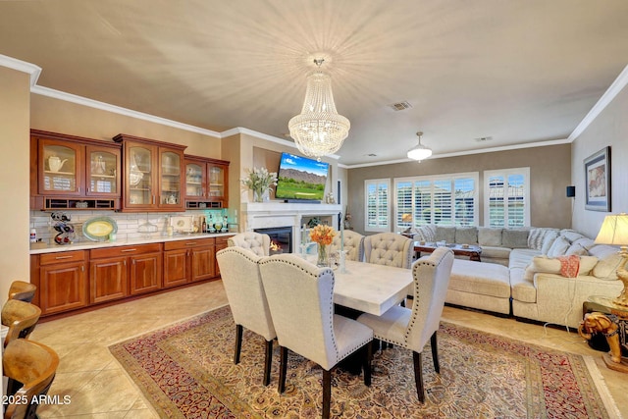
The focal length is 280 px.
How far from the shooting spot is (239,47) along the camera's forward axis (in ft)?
8.09

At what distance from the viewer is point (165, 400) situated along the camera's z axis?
195cm

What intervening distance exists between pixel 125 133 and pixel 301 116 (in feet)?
10.1

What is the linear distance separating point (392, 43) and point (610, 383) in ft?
10.4

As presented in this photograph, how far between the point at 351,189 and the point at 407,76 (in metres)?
6.19

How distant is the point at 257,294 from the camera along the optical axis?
2072 mm

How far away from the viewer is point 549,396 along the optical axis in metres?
1.97

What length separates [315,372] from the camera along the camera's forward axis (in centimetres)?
228

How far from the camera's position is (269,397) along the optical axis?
1984 millimetres

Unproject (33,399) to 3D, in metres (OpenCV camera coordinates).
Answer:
(-0.86, 0.59, 0.86)

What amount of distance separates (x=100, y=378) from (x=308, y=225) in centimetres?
479

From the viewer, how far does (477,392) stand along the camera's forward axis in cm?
203

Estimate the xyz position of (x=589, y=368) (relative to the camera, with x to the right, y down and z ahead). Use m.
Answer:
(2.27, 1.31, 2.29)

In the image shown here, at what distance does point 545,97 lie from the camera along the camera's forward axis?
3586mm

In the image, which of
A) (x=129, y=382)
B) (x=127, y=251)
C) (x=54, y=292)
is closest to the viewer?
(x=129, y=382)

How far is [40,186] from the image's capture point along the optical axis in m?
3.23

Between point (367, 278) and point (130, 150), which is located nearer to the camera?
point (367, 278)

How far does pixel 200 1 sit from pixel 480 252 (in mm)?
5518

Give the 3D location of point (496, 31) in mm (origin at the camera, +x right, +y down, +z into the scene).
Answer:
(1474, -1439, 2246)

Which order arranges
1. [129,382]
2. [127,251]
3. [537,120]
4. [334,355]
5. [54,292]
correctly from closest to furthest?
[334,355] → [129,382] → [54,292] → [127,251] → [537,120]

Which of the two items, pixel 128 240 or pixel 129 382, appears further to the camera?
pixel 128 240

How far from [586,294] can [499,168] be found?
4358mm

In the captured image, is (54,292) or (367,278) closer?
(367,278)
